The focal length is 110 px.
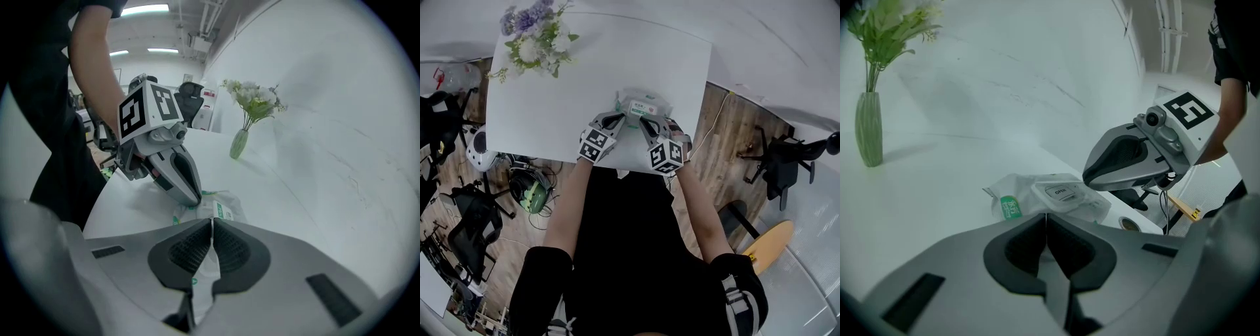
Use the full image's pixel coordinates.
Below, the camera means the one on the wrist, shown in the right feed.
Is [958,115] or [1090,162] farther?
[958,115]

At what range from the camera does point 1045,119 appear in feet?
1.747

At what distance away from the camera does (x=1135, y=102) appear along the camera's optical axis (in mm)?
1555

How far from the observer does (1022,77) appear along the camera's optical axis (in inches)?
13.70

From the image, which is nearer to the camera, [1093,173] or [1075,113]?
[1093,173]

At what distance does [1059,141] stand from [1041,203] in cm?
60.5

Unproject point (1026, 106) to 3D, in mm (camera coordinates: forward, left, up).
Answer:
(431, 103, 275)

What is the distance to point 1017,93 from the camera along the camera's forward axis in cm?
37.2

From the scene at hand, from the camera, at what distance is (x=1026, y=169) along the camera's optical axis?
0.305m

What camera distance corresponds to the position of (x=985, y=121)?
0.351 meters

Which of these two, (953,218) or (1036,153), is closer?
(953,218)

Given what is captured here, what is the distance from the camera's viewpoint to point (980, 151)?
0.284m

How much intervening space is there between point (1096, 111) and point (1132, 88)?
45.37 inches

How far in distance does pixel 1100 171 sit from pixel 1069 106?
24.11 inches

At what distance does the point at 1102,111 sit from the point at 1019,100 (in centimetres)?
81.9

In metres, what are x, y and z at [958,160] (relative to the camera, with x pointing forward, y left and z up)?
(0.205, 0.214, 0.015)

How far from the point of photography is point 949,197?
0.403 ft
